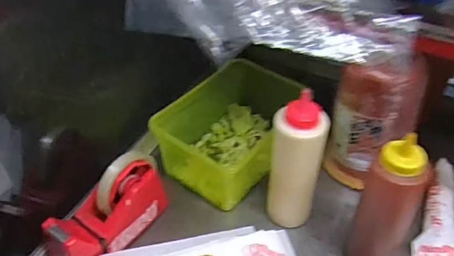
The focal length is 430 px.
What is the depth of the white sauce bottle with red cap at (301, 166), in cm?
53.2
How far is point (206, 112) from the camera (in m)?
0.602
